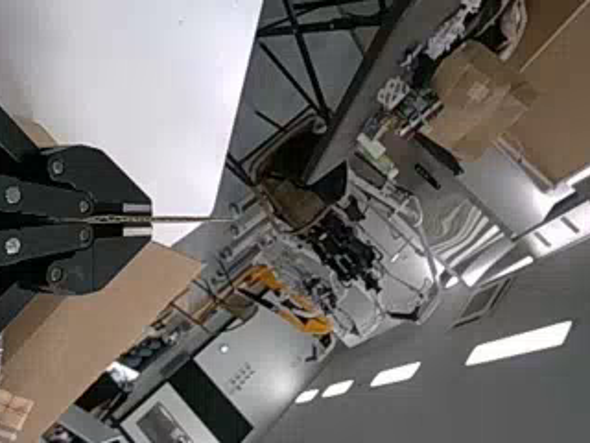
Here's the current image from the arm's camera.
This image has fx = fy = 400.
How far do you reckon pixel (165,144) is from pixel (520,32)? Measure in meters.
2.93
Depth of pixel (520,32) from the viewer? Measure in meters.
2.55
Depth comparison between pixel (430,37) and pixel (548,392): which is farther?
pixel (548,392)
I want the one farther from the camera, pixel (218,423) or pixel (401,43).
pixel (218,423)
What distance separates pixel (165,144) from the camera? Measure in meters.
0.43
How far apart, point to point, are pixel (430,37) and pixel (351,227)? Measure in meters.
2.00
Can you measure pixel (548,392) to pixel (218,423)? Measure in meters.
8.01
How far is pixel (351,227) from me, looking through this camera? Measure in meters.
2.98
